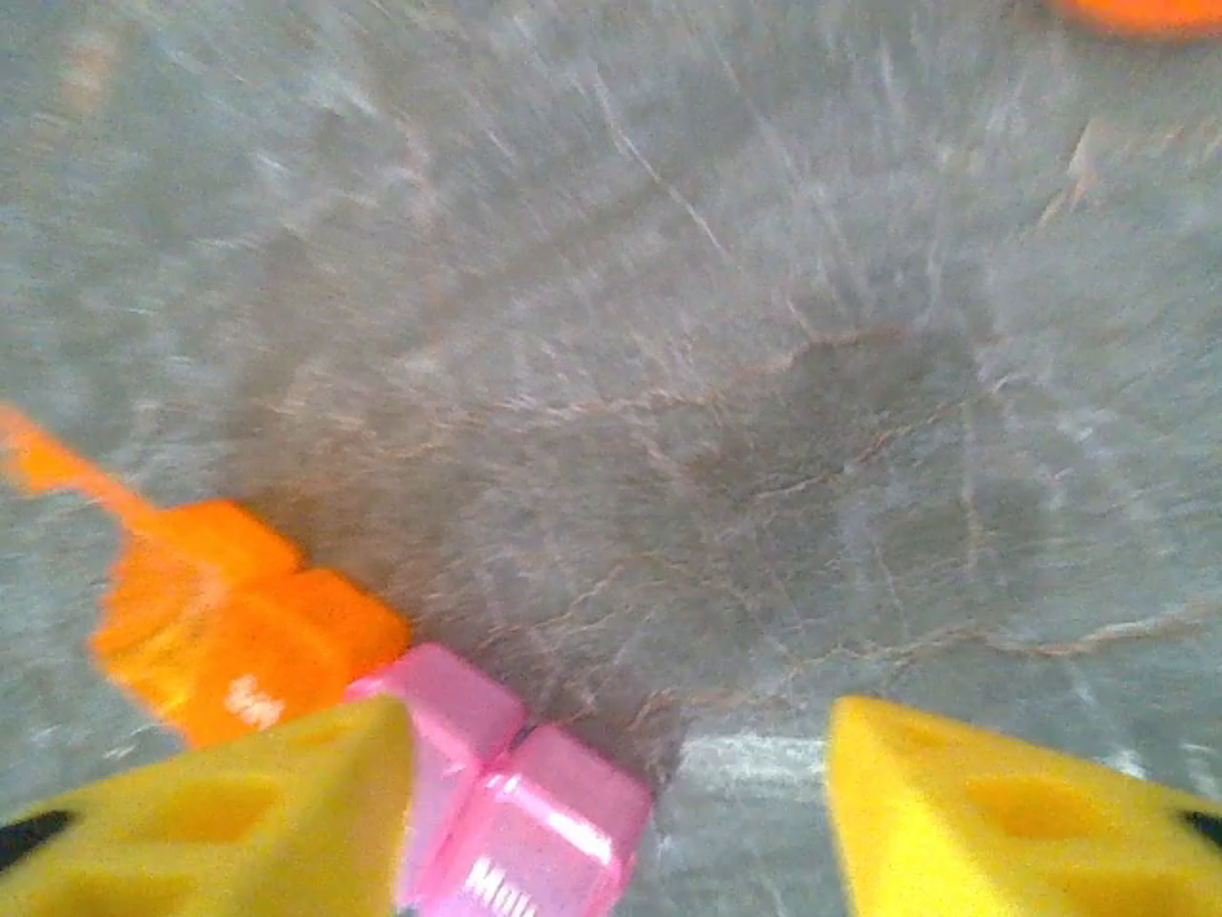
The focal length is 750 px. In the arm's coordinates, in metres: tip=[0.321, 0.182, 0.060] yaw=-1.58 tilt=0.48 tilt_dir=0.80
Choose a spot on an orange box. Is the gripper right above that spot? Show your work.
Orange box: at (298, 635)
Spot straight below the gripper: (705, 623)
Error right in the image: about -0.069 m
Error up in the image: about -0.003 m
Image right, in the arm's axes = (cos(yaw), sin(yaw)) = (cos(-1.58), sin(-1.58)) = (-0.009, -1.000)
Image up, in the arm's axes = (-sin(yaw), cos(yaw)) = (1.000, -0.009)
Move = error right * image right + error up * image up = -0.069 * (-0.009, -1.000) + (-0.003) * (1.000, -0.009) = (-0.002, 0.069) m
New position = tip + move = (0.321, 0.182) + (-0.002, 0.069) = (0.319, 0.251) m
Length of the move = sqrt((-0.002)^2 + 0.069^2) = 0.069 m
Lined up (within 0.02 m)? 0.069 >= 0.02, so no
